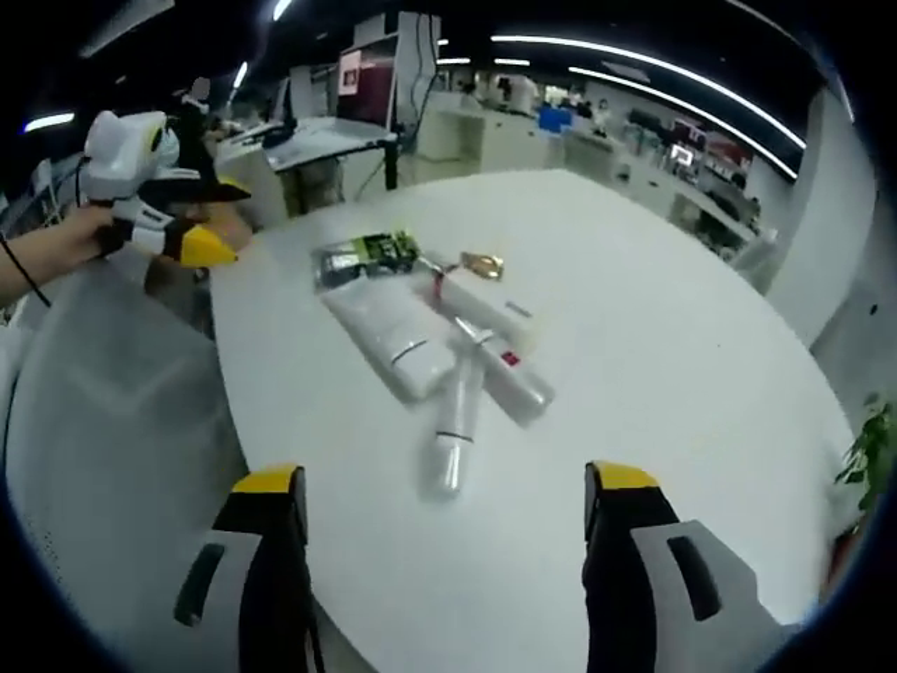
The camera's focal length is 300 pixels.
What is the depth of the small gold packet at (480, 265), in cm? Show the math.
Actual span ≈ 6.0 cm
Opposite edges: (460, 263), (502, 269)
Apparent span = √((502 - 460)² + (269 - 263)²) = 42 px
Distance from the camera = focal length · actual span / apparent span = 300 · 6.0 / 42 = 42.9 cm
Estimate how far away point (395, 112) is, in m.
0.496
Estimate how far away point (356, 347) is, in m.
0.302
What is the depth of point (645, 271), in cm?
46.2
